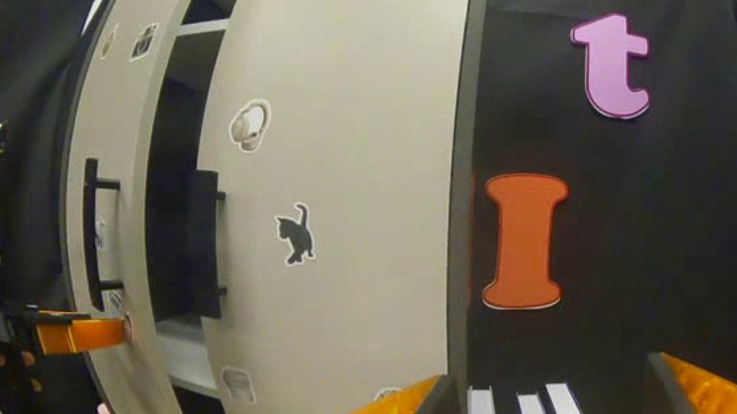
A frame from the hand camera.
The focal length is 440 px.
camera to point <443, 159> distance pls
Answer:
Roughly 37.3 cm from the viewpoint.
Could you work out the distance between point <244, 413> and point <249, 398>?
Answer:
Around 2.8 cm, point to point.
Which is more close to camera, point <588, 154> or point <244, 413>?
Answer:
Point <244, 413> is nearer the lens.
Estimate the distance from the camera to point <249, 398>.
Answer:
It's about 41.5 cm away.
what depth is point <491, 189> at
Answer:
Somewhere near 82.2 cm.
